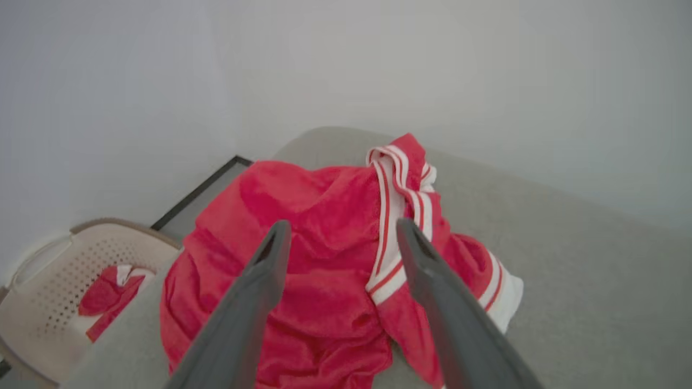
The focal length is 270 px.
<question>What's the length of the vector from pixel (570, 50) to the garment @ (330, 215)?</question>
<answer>43.6 centimeters</answer>
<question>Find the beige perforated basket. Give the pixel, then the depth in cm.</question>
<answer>(124, 229), 53.5 centimeters</answer>
